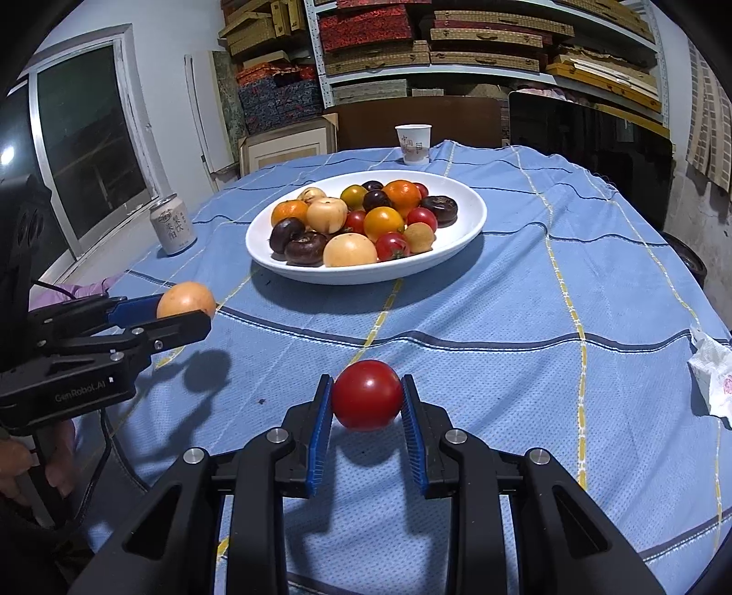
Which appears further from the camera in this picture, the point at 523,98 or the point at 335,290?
the point at 523,98

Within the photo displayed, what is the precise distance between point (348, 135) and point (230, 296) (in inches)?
52.66

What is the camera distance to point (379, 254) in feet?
0.736

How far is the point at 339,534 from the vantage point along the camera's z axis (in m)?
0.097

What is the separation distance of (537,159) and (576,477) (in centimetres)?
66.1

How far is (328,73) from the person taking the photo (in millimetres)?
1063

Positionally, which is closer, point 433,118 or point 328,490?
point 328,490

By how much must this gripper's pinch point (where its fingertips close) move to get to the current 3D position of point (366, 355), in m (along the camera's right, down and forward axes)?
(-0.002, -0.009, 0.051)

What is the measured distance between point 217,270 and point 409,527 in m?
0.313

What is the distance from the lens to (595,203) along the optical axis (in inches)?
12.16

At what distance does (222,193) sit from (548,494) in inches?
28.23

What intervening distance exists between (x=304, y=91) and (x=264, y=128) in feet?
1.203

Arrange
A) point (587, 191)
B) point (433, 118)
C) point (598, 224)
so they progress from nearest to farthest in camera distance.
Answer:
point (598, 224), point (587, 191), point (433, 118)

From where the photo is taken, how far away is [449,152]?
556 millimetres

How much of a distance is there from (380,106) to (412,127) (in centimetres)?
92.7

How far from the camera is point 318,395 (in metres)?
0.104

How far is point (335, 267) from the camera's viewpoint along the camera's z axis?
215 mm

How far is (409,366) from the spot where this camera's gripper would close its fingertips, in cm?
4.5

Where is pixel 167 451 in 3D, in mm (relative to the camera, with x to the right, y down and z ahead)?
(-133, 93, 135)

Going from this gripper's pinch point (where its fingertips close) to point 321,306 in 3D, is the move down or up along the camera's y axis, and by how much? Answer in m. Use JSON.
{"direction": "up", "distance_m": 0.041}

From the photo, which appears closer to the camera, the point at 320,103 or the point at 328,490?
the point at 328,490

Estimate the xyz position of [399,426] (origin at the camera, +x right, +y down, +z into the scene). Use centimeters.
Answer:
(1.7, 6.1, 14.0)

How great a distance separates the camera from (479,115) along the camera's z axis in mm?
1009

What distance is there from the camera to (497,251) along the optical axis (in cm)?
24.5

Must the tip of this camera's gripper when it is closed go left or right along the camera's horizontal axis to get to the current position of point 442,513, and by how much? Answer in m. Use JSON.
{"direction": "right", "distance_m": 0.032}

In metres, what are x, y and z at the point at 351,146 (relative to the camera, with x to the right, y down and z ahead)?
(-0.084, -0.857, 1.285)

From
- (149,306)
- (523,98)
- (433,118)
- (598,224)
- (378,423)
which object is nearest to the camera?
(378,423)
